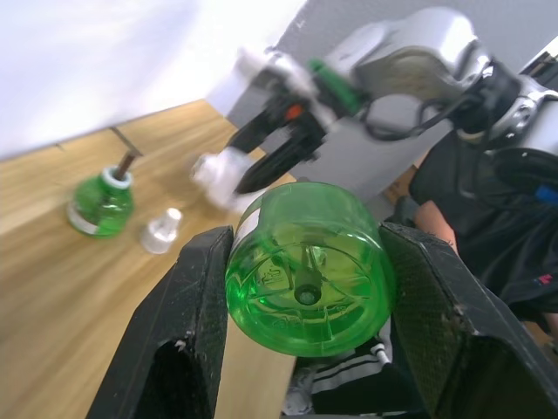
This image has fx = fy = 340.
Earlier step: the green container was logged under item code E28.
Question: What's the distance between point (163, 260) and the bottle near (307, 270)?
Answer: 22.8cm

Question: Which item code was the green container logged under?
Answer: E28

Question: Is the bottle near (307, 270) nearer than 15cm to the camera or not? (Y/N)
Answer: Y

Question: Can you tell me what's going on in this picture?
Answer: A gripper holds a green see-through container with its base toward the camera, while another robot arm holds something white near a wooden table and a person sits in the background.

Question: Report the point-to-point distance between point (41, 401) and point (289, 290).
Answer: 17.0cm

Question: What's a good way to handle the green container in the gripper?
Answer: Grip it gently and keep it steady.

